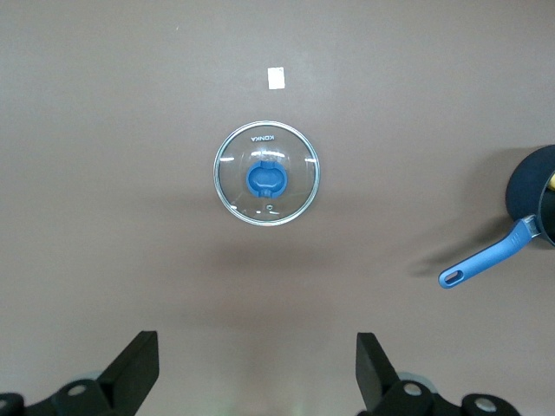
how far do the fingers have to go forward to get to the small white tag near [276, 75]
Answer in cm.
About 37.0 cm.
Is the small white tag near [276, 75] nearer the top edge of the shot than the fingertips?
Yes.
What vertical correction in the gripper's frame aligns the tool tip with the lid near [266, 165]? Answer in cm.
10.1 cm up.
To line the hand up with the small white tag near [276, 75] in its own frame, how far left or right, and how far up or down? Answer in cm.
0.4 cm right / 23.8 cm up.
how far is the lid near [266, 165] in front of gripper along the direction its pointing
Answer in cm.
About 34.2 cm.
